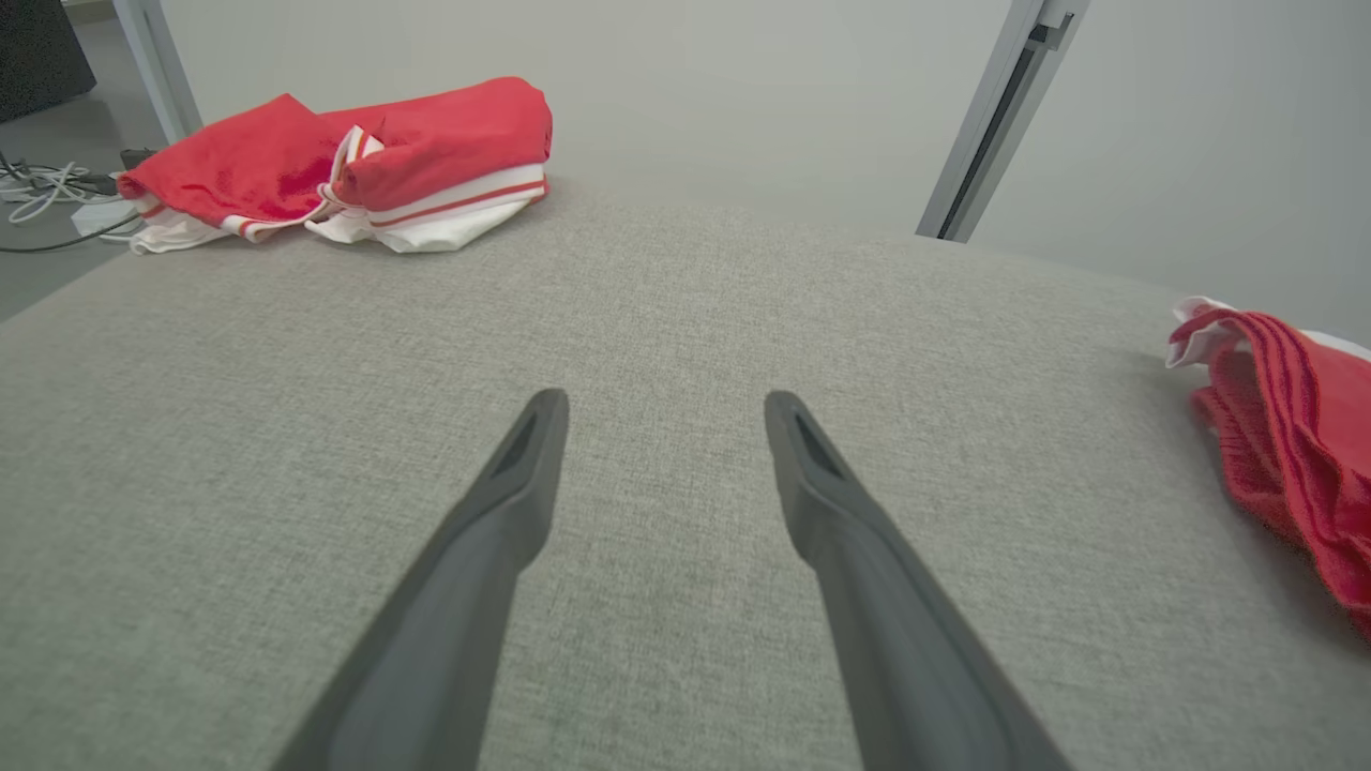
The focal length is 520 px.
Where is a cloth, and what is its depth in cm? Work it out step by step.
Location: (416, 169)
Endpoints: (122, 192), (548, 158)
Apparent size = √((548 - 122)² + (192 - 158)²) = 427 px
Actual size ≈ 21.4 cm
Depth = focal length × actual size / apparent size = 520 × 21.4 / 427 = 26.1 cm
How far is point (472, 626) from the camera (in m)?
0.064
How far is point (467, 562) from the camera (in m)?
0.068
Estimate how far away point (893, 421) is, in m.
0.203
